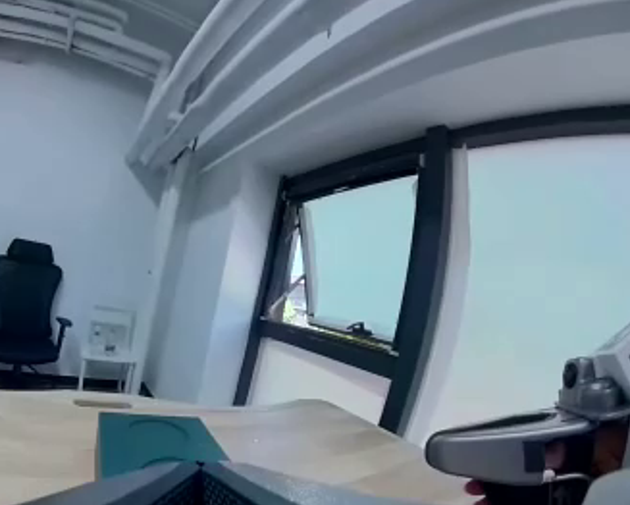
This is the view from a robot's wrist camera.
The spot at pixel <303, 87> is how far from the camera? Tell me briefly. The camera is 1.4 meters from the spot at pixel <303, 87>.
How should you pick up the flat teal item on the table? Grip it gently by opposite edges.
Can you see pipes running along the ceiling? Yes, several pipes run along the ceiling.
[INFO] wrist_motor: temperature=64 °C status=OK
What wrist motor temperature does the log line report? The log line reports a wrist motor temperature of 64 °C.
Tell me how far into the scene the spot at pixel <316, 253> sits, measured from the camera. Tell me briefly. The spot at pixel <316, 253> sits about 1.8 meters away.
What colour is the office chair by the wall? The office chair is black.
